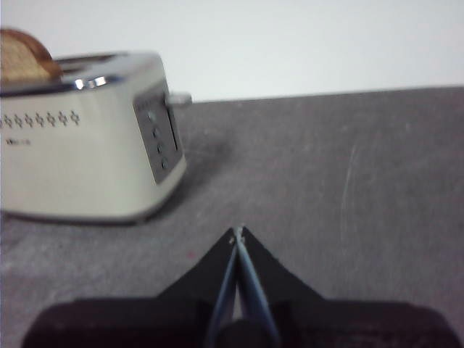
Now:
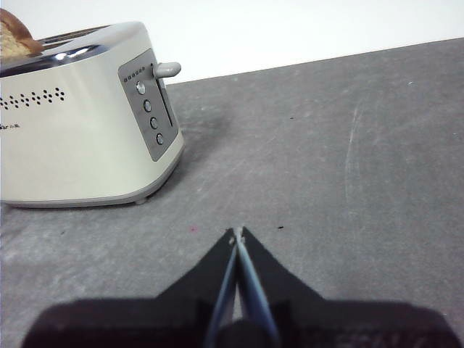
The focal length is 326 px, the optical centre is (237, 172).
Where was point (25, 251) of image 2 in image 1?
[21, 264]
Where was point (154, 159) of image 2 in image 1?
[157, 183]
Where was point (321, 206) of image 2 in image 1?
[316, 242]
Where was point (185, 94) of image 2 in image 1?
[190, 116]
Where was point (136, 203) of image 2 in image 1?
[135, 223]
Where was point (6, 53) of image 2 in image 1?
[26, 73]
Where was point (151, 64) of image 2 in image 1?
[163, 93]
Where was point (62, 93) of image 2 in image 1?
[77, 117]
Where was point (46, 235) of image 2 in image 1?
[44, 249]
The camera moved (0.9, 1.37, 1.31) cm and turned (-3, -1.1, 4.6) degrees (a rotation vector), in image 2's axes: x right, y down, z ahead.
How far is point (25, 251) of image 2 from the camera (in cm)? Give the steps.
Same point in image 1: (21, 264)
Lens distortion: small
Without the rotation = (21, 264) rotated by (3, 1.1, -4.6) degrees = (40, 261)
Disparity in x = 40 - 25 = 15 px
Pixels from centre = 40 - 237 = -197 px
Depth = (focal length * move right - pixels from centre * move ahead) / disparity = (326 * 0.9 - (-197) * 1.31) / 15 = (293.4 - (-258.07)) / 15 = 551.47 / 15 = 36.8 cm
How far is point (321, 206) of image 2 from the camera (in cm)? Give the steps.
Same point in image 1: (316, 242)
Lens distortion: small
Without the rotation = (316, 242) rotated by (3, 1.1, -4.6) degrees = (327, 218)
Disparity in y = 218 - 206 = 12 px
Pixels from centre = 218 - 172 = 46 px
Depth = (focal length * move down - pixels from centre * move ahead) / disparity = (326 * 1.37 - 46 * 1.31) / 12 = (446.62 - 60.26) / 12 = 386.36 / 12 = 32.2 cm
